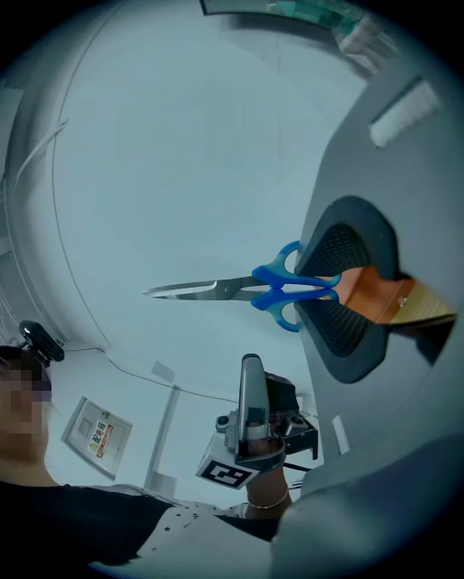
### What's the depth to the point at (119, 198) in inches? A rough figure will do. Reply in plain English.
Relative to the camera, the point at (119, 198) sits at a depth of 16 in.

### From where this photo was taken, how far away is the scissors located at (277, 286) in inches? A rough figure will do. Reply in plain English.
By my estimate, the scissors located at (277, 286) are 4 in from the camera.

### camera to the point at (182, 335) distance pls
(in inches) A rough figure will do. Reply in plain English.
In camera coordinates, the point at (182, 335) has a depth of 29 in.

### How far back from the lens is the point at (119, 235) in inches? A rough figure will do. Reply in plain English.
The range from the camera to the point at (119, 235) is 19 in.

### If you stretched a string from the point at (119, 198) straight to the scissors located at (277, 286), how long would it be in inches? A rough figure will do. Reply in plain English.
Taking depth into account, the point at (119, 198) and the scissors located at (277, 286) are 26 in apart.

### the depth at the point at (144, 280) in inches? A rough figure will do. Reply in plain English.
Measured from the camera, the point at (144, 280) is 23 in away.

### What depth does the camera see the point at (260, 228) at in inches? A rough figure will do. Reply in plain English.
The depth of the point at (260, 228) is 17 in.

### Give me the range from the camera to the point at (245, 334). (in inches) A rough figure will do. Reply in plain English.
In this image, the depth of the point at (245, 334) is roughly 27 in.

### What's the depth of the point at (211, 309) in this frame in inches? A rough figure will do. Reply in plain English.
Measured from the camera, the point at (211, 309) is 24 in away.

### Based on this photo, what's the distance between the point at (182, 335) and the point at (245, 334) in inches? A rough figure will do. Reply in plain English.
Going straight from the point at (182, 335) to the point at (245, 334) covers 14 in.

